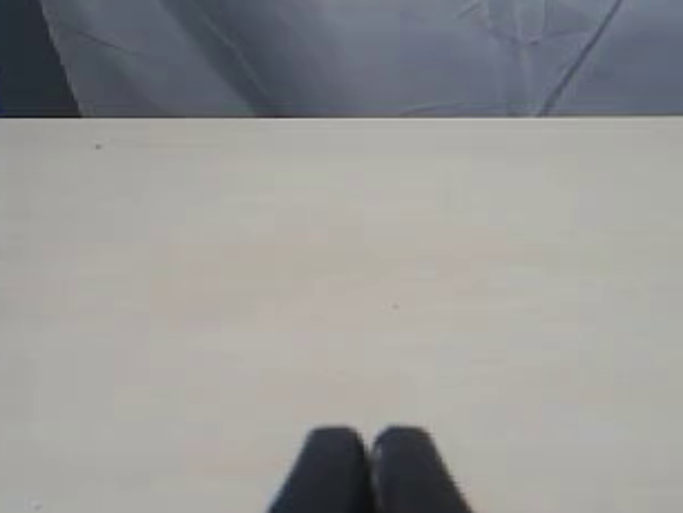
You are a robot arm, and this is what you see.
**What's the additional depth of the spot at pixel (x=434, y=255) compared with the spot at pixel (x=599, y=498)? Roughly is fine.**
6 inches.

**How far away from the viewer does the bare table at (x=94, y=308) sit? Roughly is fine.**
20 inches.

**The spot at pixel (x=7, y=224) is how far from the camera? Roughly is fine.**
23 inches.

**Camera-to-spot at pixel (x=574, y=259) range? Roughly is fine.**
21 inches.

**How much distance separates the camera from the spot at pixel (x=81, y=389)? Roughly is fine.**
18 inches.

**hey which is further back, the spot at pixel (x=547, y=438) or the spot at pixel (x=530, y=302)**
The spot at pixel (x=530, y=302).

